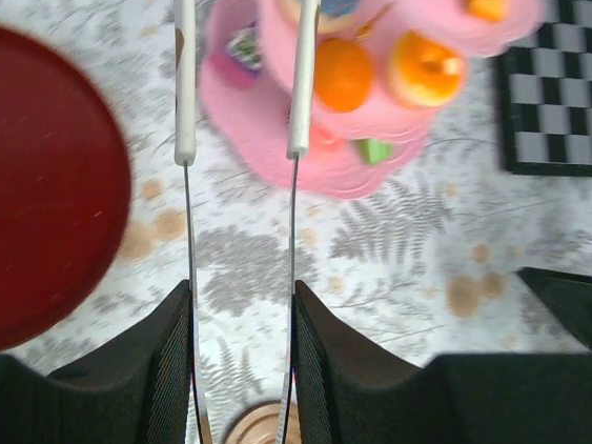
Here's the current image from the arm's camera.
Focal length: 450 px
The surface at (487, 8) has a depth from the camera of 12.3 inches.
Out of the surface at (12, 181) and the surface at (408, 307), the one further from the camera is the surface at (408, 307).
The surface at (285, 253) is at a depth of 18.4 inches.
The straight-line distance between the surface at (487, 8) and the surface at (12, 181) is 16.1 inches.
